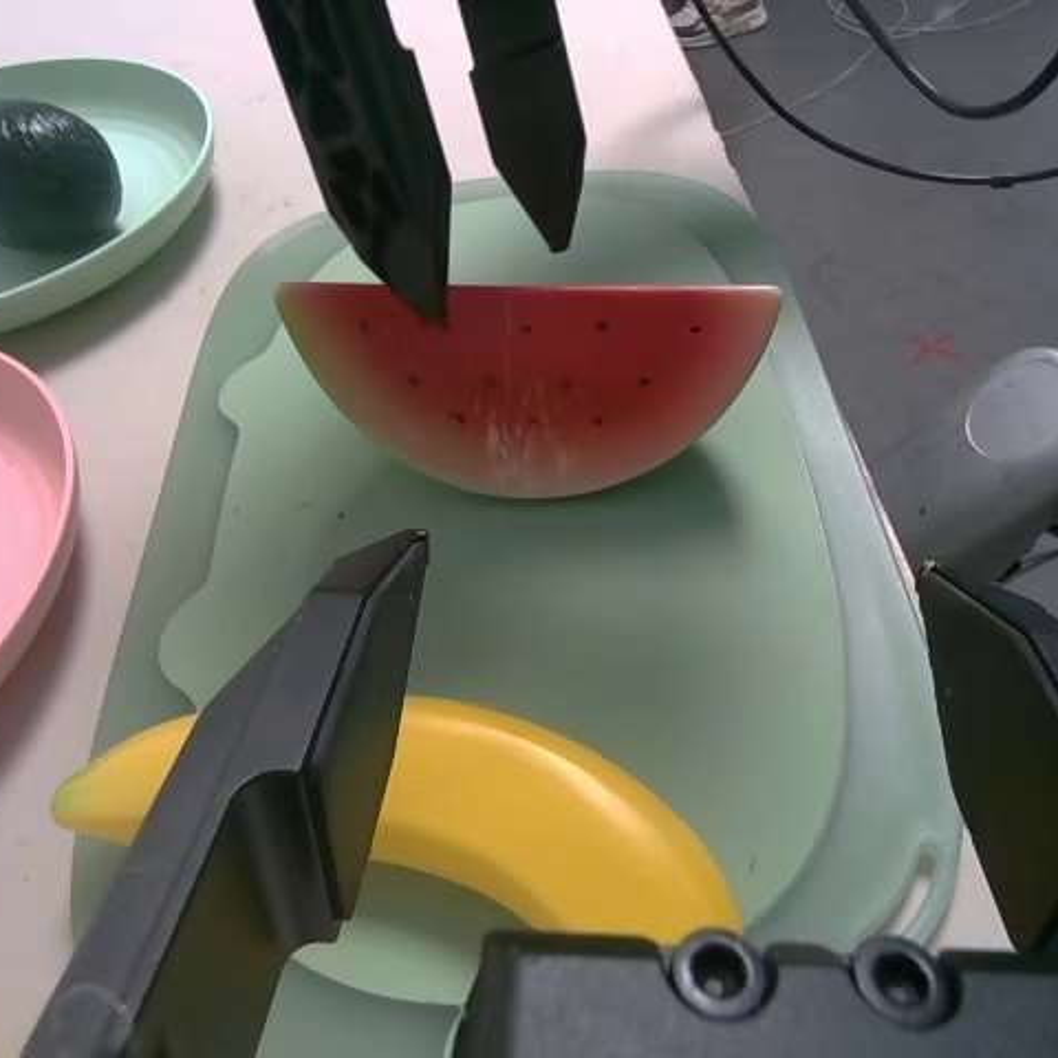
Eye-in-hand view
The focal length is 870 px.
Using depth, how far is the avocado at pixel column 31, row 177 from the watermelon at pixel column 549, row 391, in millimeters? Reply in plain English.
Roughly 244 millimetres.
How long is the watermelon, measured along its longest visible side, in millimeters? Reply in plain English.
I'd guess 107 millimetres.
